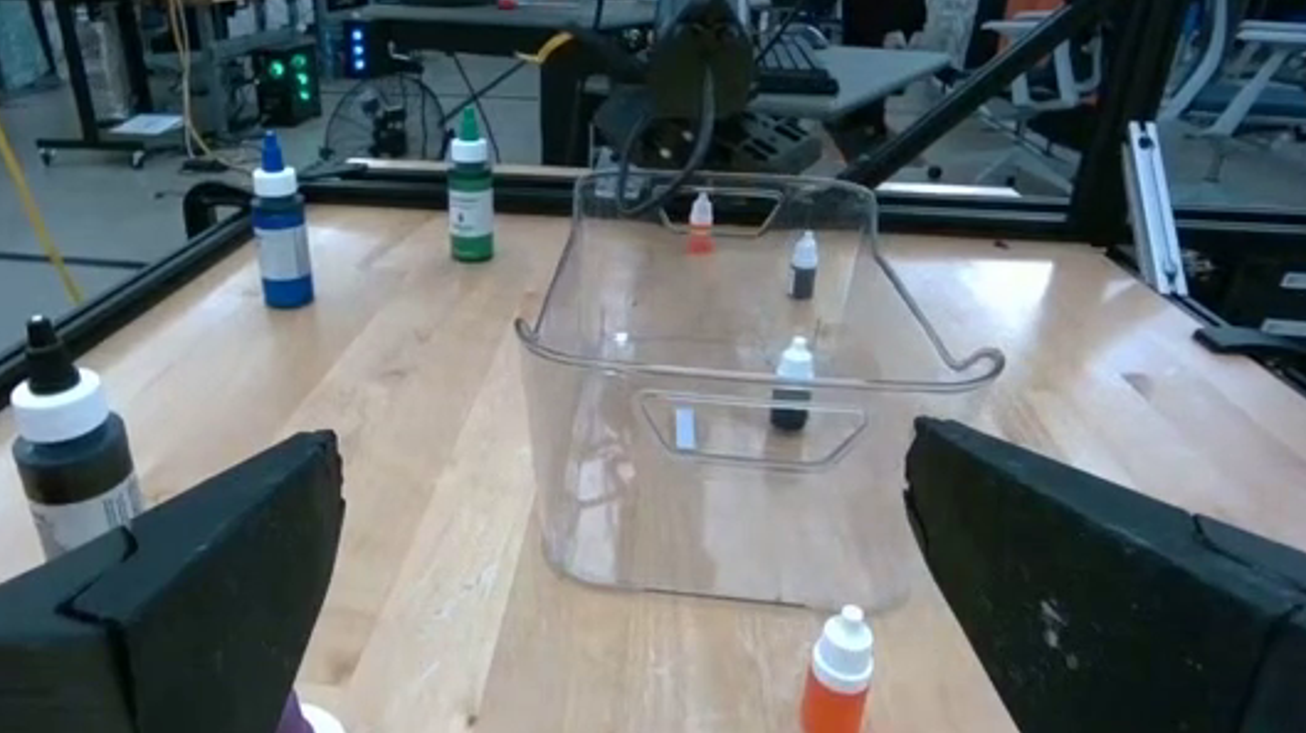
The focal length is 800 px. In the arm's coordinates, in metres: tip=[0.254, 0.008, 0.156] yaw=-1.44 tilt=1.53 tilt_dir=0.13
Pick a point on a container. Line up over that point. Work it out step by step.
Container: at (699, 504)
Spot straight below the gripper: below the picture
Gap right in the picture: about 0.044 m
Gap up in the picture: about 0.136 m
Picture right, in the arm's axes = (cos(yaw), sin(yaw)) = (cos(-1.44), sin(-1.44)) = (0.130, -0.991)
Picture up, in the arm's axes = (-sin(yaw), cos(yaw)) = (0.991, 0.130)
Move = gap right * picture right + gap up * picture up = 0.044 * (0.130, -0.991) + 0.136 * (0.991, 0.130) = (0.140, -0.026) m
New position = tip + move = (0.254, 0.008) + (0.140, -0.026) = (0.394, -0.018) m
Length of the move = sqrt(0.140^2 + (-0.026)^2) = 0.142 m
Lined up already (within 0.02 m)? 0.142 >= 0.02, so no
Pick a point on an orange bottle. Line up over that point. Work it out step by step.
Orange bottle: at (843, 652)
Spot straight below the gripper: below the picture
Gap right in the picture: about 0.079 m
Gap up in the picture: about 0.083 m
Picture right, in the arm's axes = (cos(yaw), sin(yaw)) = (cos(-1.44), sin(-1.44)) = (0.130, -0.991)
Picture up, in the arm's axes = (-sin(yaw), cos(yaw)) = (0.991, 0.130)
Move = gap right * picture right + gap up * picture up = 0.079 * (0.130, -0.991) + 0.083 * (0.991, 0.130) = (0.093, -0.067) m
New position = tip + move = (0.254, 0.008) + (0.093, -0.067) = (0.347, -0.059) m
Length of the move = sqrt(0.093^2 + (-0.067)^2) = 0.115 m
Lined up already (within 0.02 m)? 0.115 >= 0.02, so no
